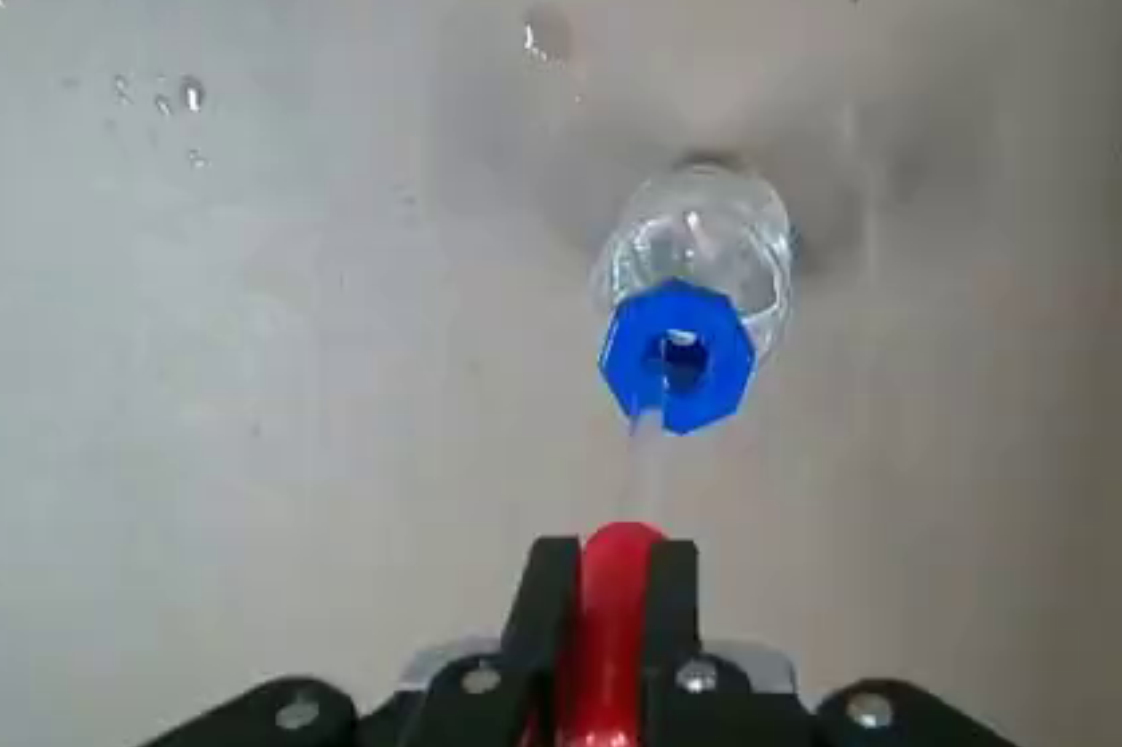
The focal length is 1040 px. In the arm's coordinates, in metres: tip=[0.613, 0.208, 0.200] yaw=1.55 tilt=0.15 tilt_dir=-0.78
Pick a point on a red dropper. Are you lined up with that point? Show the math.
Red dropper: at (611, 609)
Where the gripper would land: (682, 368)
Gap right in the image: about 0.001 m
Gap up in the image: about 0.004 m
Image right, in the arm's axes = (cos(yaw), sin(yaw)) = (cos(1.55), sin(1.55)) = (0.021, 1.000)
Image up, in the arm's axes = (-sin(yaw), cos(yaw)) = (-1.000, 0.021)
Move = gap right * image right + gap up * image up = 0.001 * (0.021, 1.000) + 0.004 * (-1.000, 0.021) = (-0.004, 0.001) m
Target = tip + move = (0.613, 0.208) + (-0.004, 0.001) = (0.609, 0.209) m
Length of the move = sqrt((-0.004)^2 + 0.001^2) = 0.004 m
Lined up (within 0.02 m)? 0.004 < 0.02, so yes
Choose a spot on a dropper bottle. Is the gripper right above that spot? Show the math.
Dropper bottle: at (692, 282)
Where the gripper would land: (682, 368)
Gap right in the image: about 0.002 m
Gap up in the image: about 0.019 m
Image right, in the arm's axes = (cos(yaw), sin(yaw)) = (cos(1.55), sin(1.55)) = (0.021, 1.000)
Image up, in the arm's axes = (-sin(yaw), cos(yaw)) = (-1.000, 0.021)
Move = gap right * image right + gap up * image up = 0.002 * (0.021, 1.000) + 0.019 * (-1.000, 0.021) = (-0.019, 0.002) m
Target = tip + move = (0.613, 0.208) + (-0.019, 0.002) = (0.594, 0.210) m
Length of the move = sqrt((-0.019)^2 + 0.002^2) = 0.019 m
Lined up (within 0.02 m)? 0.019 < 0.02, so yes
